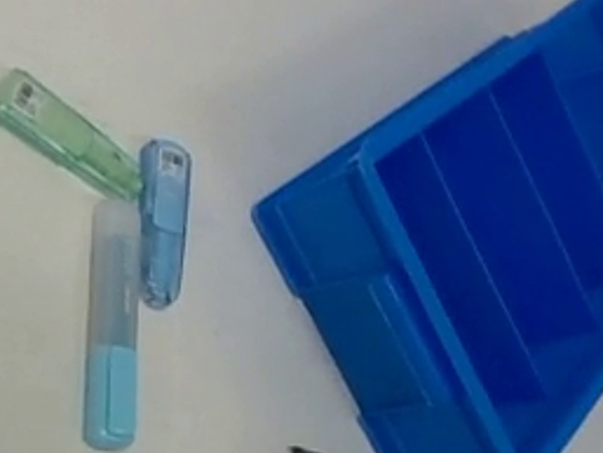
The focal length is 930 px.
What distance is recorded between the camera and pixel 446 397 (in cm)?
48.5

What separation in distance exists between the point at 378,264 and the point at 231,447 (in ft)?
0.389

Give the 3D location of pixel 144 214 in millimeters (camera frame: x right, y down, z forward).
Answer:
(-78, -6, 455)

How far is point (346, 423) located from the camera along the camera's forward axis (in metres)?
0.525

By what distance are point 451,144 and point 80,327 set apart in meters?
0.302

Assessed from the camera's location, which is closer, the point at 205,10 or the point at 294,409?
the point at 294,409

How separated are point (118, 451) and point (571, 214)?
0.402m

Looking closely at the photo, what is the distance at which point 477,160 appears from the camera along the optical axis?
623mm

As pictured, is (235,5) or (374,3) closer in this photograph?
(235,5)

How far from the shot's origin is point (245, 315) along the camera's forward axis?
493mm

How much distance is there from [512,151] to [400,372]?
18.0 centimetres

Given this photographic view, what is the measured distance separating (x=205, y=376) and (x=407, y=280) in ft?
0.361

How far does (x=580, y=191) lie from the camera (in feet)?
2.235

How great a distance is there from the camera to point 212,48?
0.531 m

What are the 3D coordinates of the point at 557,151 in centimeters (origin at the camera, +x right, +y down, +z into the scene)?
(17.0, -4.8, 68.0)

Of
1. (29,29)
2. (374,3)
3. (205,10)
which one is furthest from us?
(374,3)

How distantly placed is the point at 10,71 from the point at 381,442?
0.941 feet

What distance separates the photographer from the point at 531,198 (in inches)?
24.19

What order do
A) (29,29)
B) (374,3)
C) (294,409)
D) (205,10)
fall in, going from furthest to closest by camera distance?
(374,3) → (205,10) → (294,409) → (29,29)

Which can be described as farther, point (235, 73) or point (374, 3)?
point (374, 3)

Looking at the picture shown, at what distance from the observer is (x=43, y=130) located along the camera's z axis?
0.419 metres

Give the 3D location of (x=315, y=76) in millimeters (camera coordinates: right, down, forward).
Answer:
(6, -90, 590)

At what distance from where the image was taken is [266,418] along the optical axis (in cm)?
48.2
